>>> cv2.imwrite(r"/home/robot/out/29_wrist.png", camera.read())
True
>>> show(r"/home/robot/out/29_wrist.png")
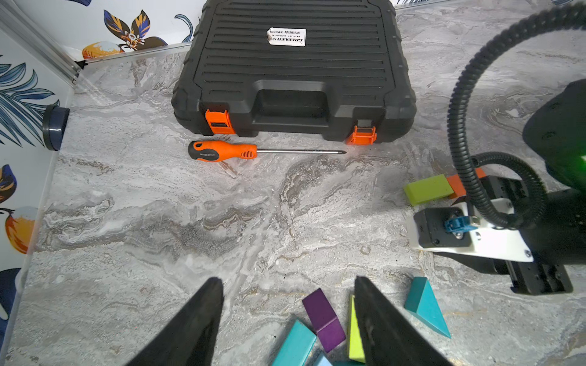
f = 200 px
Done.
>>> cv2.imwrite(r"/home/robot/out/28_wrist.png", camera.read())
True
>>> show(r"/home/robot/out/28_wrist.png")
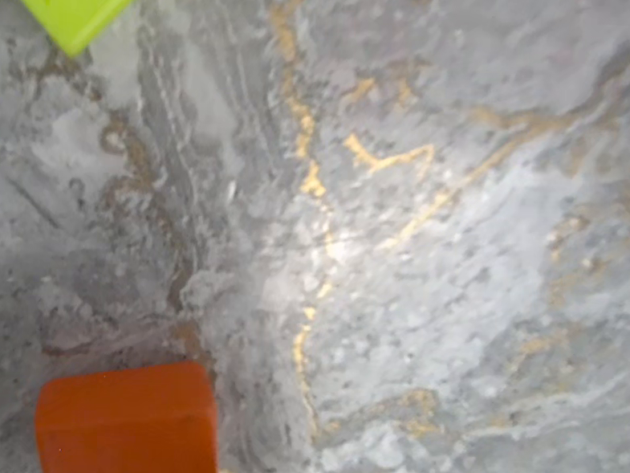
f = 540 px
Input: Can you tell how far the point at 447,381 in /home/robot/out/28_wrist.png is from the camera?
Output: Approximately 11.6 centimetres.
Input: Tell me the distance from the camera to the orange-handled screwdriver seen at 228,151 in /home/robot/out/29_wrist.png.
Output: Approximately 33.1 centimetres.
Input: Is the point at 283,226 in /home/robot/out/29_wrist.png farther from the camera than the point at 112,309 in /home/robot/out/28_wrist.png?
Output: Yes.
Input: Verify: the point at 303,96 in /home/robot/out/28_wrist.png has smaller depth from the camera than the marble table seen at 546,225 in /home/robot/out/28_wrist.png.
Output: Yes.
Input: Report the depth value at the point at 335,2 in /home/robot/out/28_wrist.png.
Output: Approximately 8.7 centimetres.
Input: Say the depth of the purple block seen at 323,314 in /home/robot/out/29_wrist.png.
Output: Approximately 24.4 centimetres.
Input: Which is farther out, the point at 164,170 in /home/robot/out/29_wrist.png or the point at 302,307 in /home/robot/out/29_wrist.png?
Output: The point at 164,170 in /home/robot/out/29_wrist.png.
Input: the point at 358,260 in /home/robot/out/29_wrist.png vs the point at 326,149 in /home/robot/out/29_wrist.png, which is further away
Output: The point at 326,149 in /home/robot/out/29_wrist.png.
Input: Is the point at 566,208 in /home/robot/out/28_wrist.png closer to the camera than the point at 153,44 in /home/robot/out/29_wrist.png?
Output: Yes.
